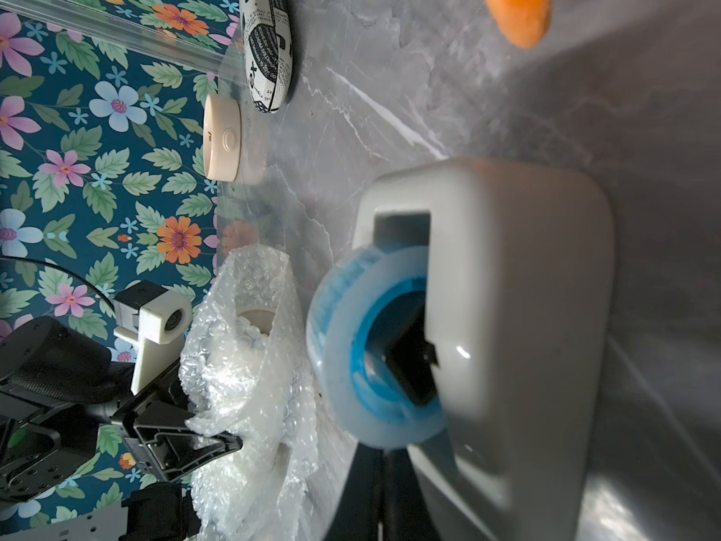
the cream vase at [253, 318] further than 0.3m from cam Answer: no
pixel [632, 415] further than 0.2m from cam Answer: no
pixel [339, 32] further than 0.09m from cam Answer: yes
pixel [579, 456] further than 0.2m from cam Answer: no
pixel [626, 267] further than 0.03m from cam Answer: yes
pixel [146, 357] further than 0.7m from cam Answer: no
